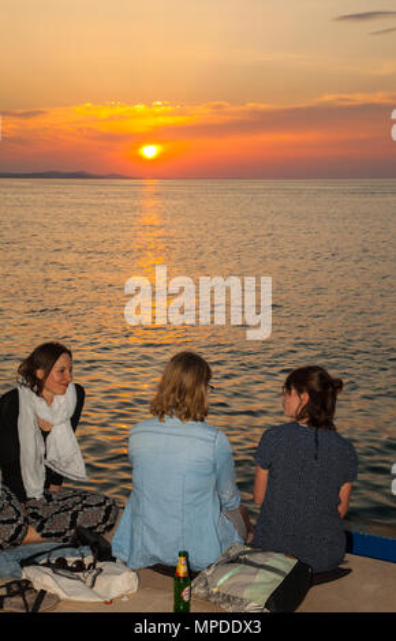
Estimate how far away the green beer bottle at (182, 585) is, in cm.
481.6
